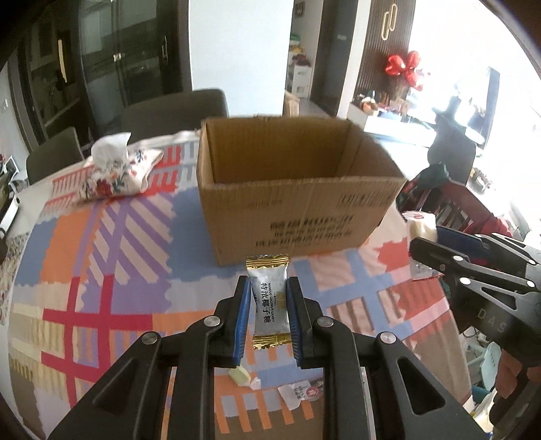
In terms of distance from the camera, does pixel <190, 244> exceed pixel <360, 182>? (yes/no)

yes

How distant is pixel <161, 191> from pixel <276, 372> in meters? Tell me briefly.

The estimated distance from pixel <161, 191> to pixel <276, 372> is 0.374 metres.

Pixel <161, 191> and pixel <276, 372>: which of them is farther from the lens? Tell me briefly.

Between pixel <161, 191> and pixel <276, 372>, the greater distance from the camera belongs to pixel <161, 191>.

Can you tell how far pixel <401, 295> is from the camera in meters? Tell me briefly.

Measured from the camera, pixel <401, 295> is 0.267 metres away.

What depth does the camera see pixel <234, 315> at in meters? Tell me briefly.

Pixel <234, 315> is at a depth of 0.080 metres.

